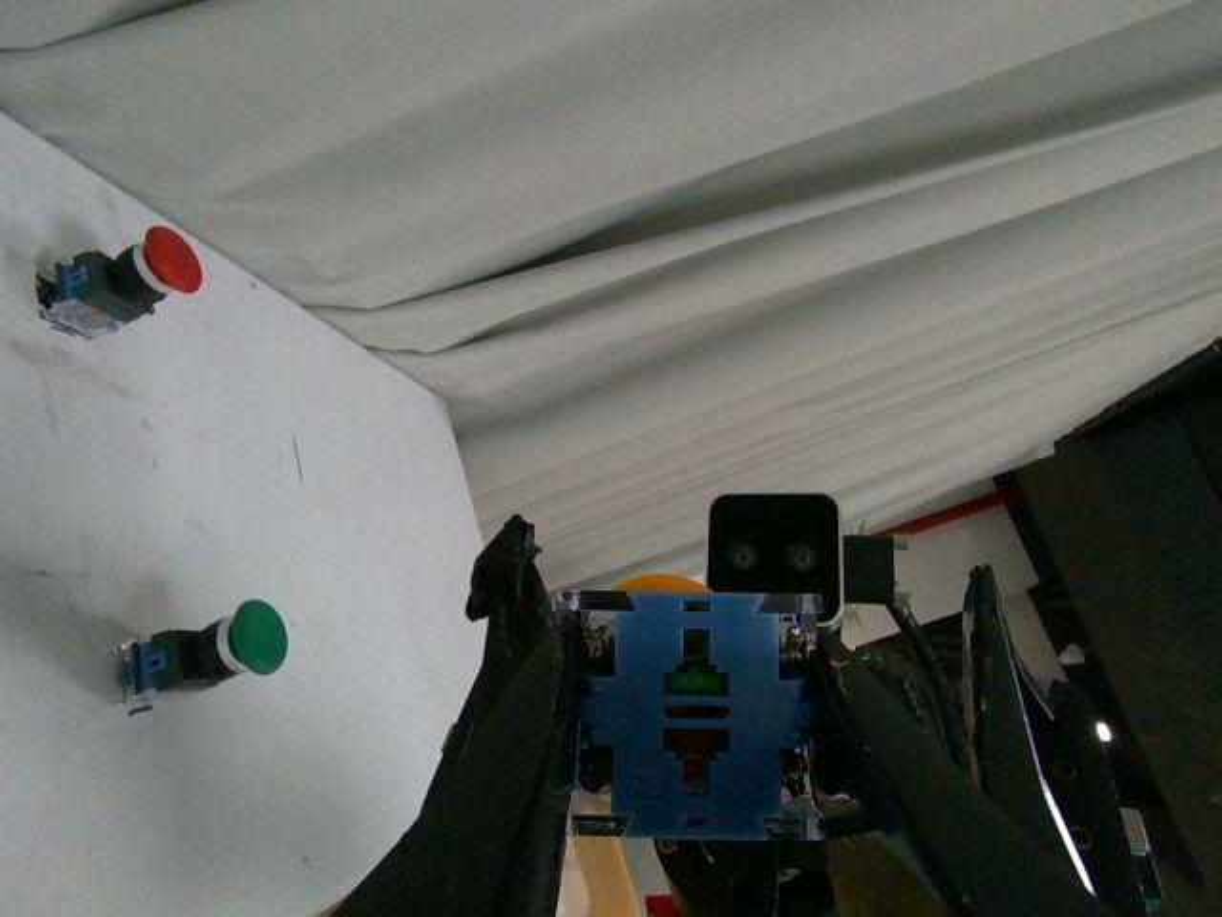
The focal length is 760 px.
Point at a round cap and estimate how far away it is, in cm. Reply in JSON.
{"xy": [256, 631], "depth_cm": 37.9}
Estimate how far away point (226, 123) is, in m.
0.456
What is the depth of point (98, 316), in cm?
41.9
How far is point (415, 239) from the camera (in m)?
0.623
